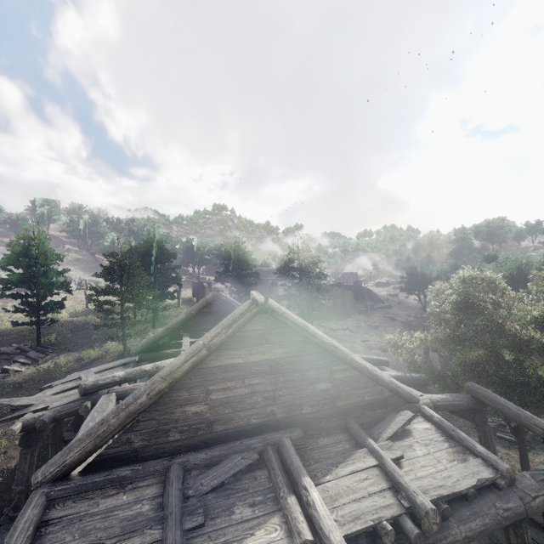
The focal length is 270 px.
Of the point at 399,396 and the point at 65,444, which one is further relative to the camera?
the point at 65,444

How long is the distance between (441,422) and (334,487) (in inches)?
139

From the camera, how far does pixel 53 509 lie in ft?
14.9

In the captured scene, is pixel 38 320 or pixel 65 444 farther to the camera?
pixel 38 320

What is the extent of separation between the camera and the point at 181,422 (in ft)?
18.7

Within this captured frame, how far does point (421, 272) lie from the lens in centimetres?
5188

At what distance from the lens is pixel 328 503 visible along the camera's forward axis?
4.79m

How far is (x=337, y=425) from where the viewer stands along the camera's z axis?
6.59 m

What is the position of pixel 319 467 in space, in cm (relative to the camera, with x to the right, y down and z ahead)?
(94, 392, 544)

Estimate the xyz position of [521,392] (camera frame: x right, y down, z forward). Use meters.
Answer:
(8.35, 4.02, 9.10)

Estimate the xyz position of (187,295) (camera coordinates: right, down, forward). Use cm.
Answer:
(-1898, 524, 6103)

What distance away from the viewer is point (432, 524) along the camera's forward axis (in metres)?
4.61

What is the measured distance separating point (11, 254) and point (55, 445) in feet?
64.3

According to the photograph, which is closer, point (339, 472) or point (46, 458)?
point (339, 472)

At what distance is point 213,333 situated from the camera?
231 inches

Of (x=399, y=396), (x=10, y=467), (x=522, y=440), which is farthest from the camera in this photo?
(x=10, y=467)

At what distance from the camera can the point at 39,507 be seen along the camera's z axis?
4.46m

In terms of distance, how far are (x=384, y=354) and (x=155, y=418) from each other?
25855mm

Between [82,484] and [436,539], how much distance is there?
6.22 metres

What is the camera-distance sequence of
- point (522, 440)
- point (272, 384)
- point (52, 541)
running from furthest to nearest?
point (522, 440), point (272, 384), point (52, 541)

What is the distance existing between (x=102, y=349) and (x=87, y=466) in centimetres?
2240

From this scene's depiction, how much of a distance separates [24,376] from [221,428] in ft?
73.0

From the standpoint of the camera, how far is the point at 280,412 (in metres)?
6.34
